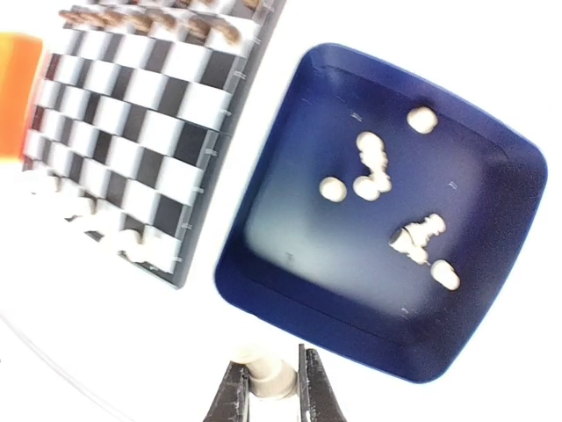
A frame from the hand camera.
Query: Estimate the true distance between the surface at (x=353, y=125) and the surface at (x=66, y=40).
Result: About 339 mm
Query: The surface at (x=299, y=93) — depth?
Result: About 215 mm
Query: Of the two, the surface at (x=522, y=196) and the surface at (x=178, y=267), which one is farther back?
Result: The surface at (x=178, y=267)
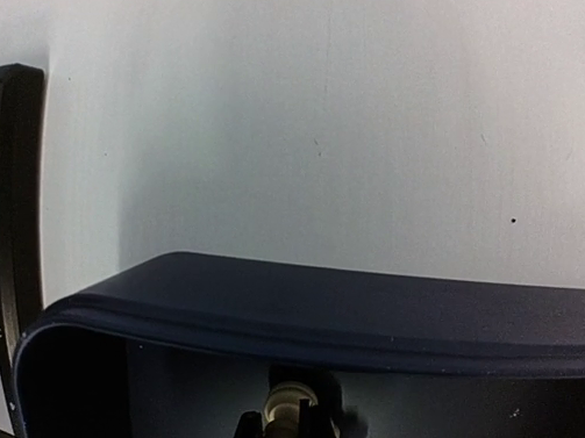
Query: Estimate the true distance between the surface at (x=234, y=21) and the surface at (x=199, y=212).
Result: About 60 mm
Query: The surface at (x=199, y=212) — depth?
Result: About 119 mm
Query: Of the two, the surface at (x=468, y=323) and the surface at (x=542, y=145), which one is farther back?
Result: The surface at (x=542, y=145)
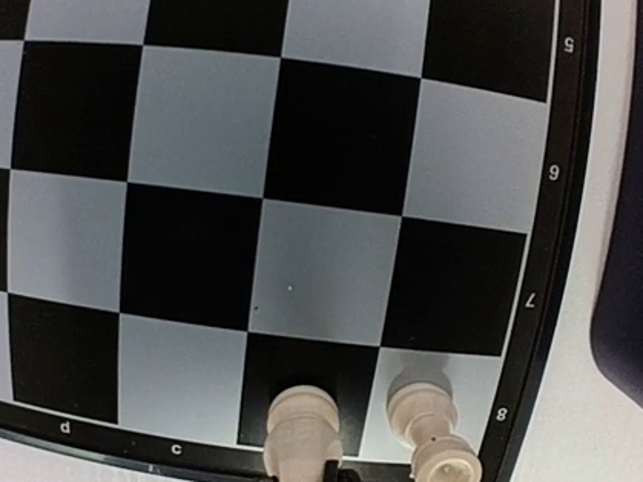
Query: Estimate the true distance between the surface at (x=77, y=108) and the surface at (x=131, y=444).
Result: About 87 mm
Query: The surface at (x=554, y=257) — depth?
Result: About 121 mm
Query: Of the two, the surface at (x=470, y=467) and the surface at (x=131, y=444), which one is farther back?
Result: The surface at (x=131, y=444)
